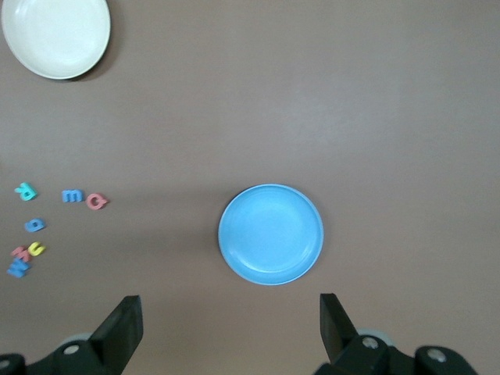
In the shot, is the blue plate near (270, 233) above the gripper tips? Yes.
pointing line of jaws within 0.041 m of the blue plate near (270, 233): No
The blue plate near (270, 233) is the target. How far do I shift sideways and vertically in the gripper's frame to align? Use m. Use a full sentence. The alignment correction needed for the blue plate near (270, 233) in the gripper's frame is 0.052 m to the right and 0.078 m down.
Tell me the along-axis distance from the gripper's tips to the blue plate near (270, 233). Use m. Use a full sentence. The approach depth from the fingertips to the blue plate near (270, 233) is about 0.420 m.
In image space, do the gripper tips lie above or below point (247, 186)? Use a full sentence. The gripper tips appear below point (247, 186) in the image.
